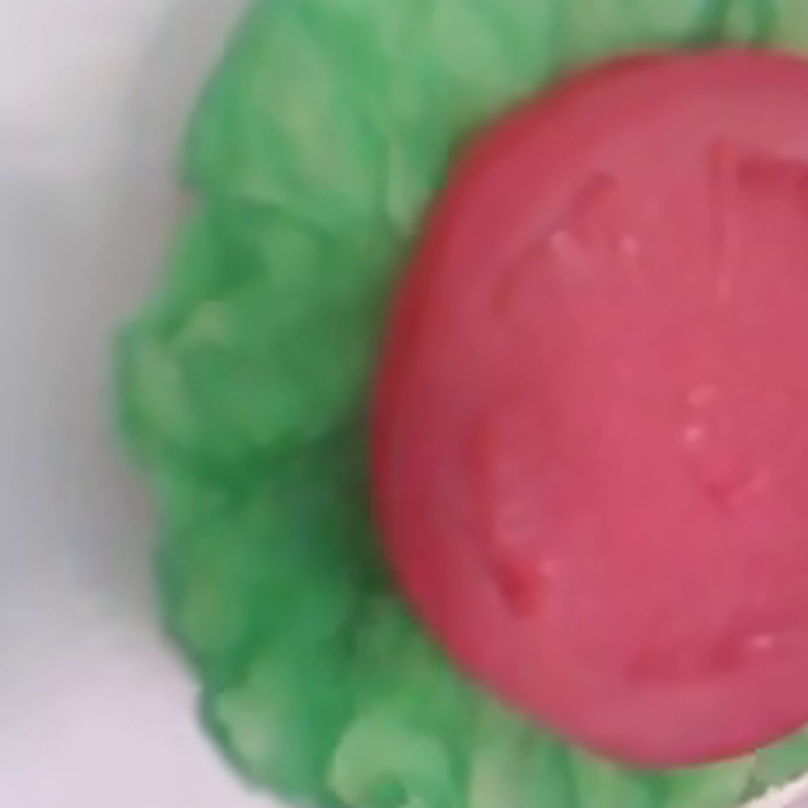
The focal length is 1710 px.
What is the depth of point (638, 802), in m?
0.208
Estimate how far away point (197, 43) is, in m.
0.177
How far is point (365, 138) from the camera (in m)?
0.167
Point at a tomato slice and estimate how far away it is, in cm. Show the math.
Position in the image: (676, 421)
Endpoints: (678, 54), (678, 764)
Apparent size = 764 - 54 = 710 px
Real size ≈ 7.8 cm
Distance from the camera = focal length · real size / apparent size = 1710 · 7.8 / 710 = 18.8 cm
